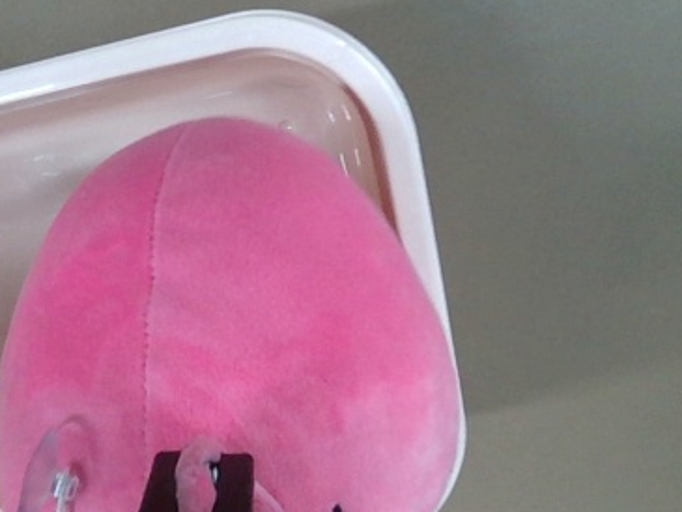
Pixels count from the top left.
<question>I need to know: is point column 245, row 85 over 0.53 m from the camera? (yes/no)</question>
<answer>no</answer>
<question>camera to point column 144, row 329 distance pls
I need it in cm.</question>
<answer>Somewhere near 17.1 cm.</answer>
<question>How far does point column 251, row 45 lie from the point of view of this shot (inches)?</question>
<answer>It's about 10.3 in away.</answer>
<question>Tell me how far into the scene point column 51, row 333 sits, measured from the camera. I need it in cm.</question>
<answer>18.2 cm, roughly.</answer>
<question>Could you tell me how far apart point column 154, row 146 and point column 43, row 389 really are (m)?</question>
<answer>I get 0.074 m.</answer>
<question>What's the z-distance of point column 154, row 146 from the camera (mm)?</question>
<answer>Close to 204 mm.</answer>
